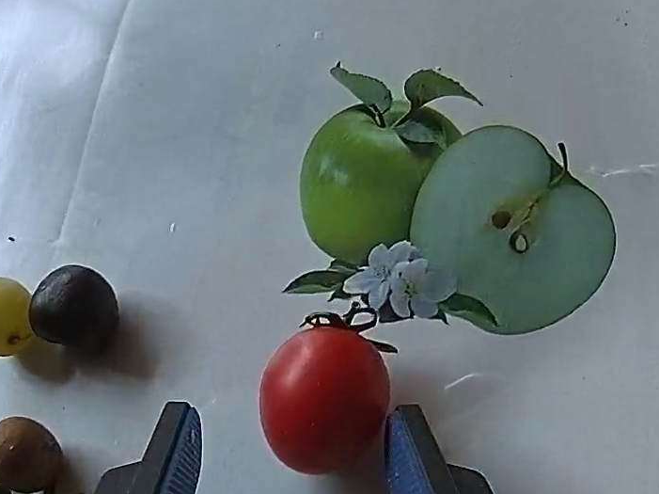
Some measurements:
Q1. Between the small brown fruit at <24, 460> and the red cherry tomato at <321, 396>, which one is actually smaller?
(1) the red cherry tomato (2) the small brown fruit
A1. 2

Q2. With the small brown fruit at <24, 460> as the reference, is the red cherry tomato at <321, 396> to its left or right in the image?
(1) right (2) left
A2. 1

